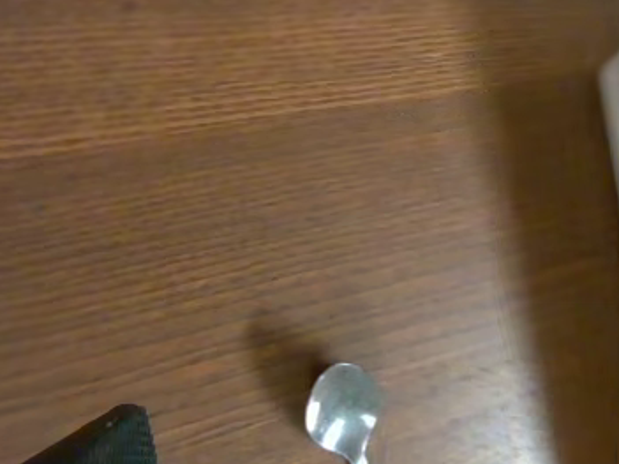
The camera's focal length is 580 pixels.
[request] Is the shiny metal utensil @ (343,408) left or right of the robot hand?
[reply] left
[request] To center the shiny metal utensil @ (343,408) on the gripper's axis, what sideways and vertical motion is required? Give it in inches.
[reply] left: 0.7 in; down: 2.9 in
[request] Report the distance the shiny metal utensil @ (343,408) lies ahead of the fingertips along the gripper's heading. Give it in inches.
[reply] ~3.3 in
